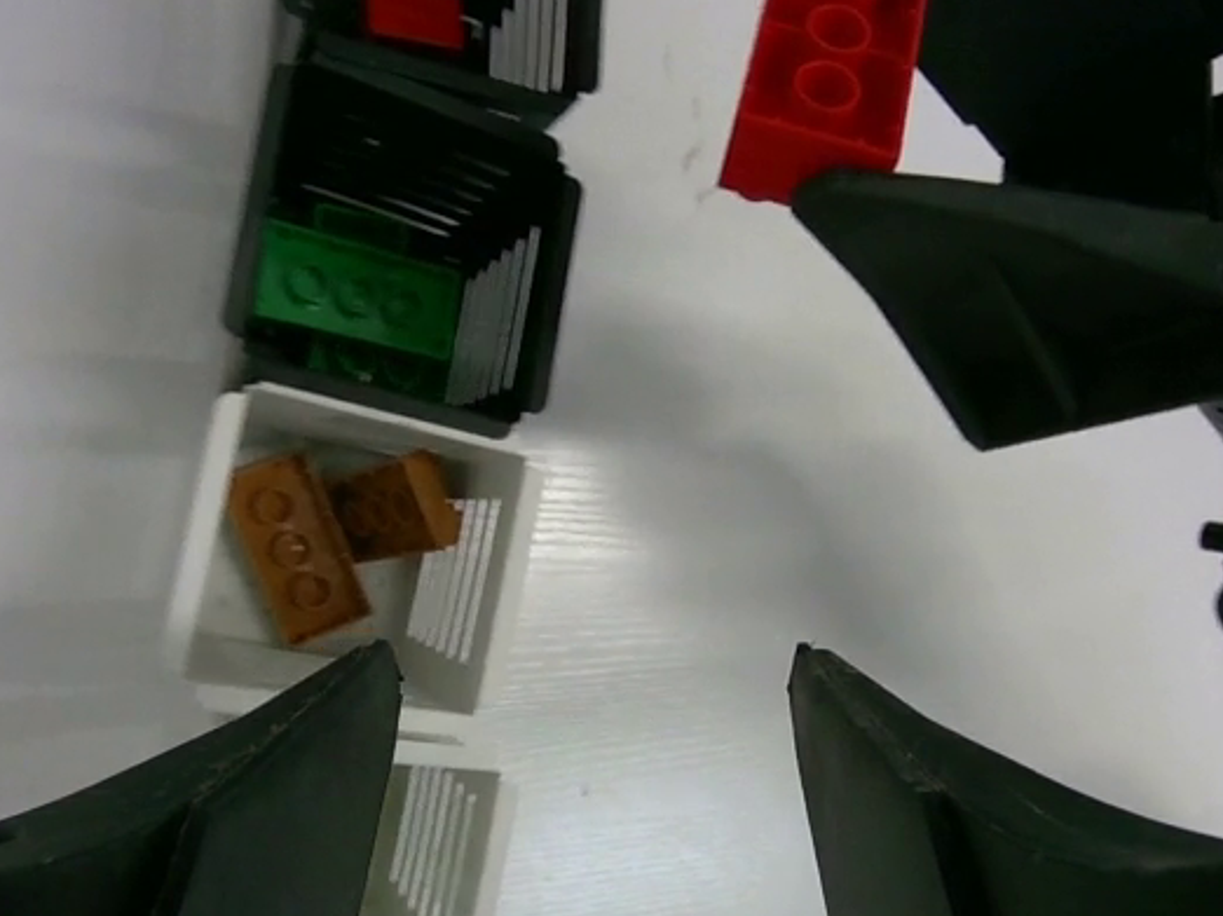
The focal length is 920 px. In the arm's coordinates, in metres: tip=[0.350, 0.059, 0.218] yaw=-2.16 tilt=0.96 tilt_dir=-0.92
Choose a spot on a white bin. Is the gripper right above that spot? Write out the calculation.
White bin: at (197, 586)
Spot straight below the gripper: (374, 616)
Offset right in the picture ≈ -0.059 m
Offset up in the picture ≈ 0.012 m
Picture right, in the arm's axes = (cos(yaw), sin(yaw)) = (cos(-2.16), sin(-2.16)) = (-0.556, -0.831)
Picture up, in the arm's axes = (-sin(yaw), cos(yaw)) = (0.831, -0.556)
Move = offset right · picture right + offset up · picture up = -0.059 · (-0.556, -0.831) + 0.012 · (0.831, -0.556) = (0.043, 0.042) m
Goal = tip + move = (0.350, 0.059) + (0.043, 0.042) = (0.393, 0.101) m
Distance to move = √(0.043² + 0.042²) = 0.060 m
Lined up (within 0.02 m)? 0.060 ≥ 0.02, so no
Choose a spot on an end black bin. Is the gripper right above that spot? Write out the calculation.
End black bin: at (544, 36)
Spot straight below the gripper: (374, 616)
Offset right in the picture ≈ 0.035 m
Offset up in the picture ≈ 0.176 m
Picture right, in the arm's axes = (cos(yaw), sin(yaw)) = (cos(-2.16), sin(-2.16)) = (-0.556, -0.831)
Picture up, in the arm's axes = (-sin(yaw), cos(yaw)) = (0.831, -0.556)
Move = offset right · picture right + offset up · picture up = 0.035 · (-0.556, -0.831) + 0.176 · (0.831, -0.556) = (0.127, -0.127) m
Goal = tip + move = (0.350, 0.059) + (0.127, -0.127) = (0.477, -0.068) m
Distance to move = √(0.127² + (-0.127)²) = 0.180 m
Lined up (within 0.02 m)? 0.180 ≥ 0.02, so no
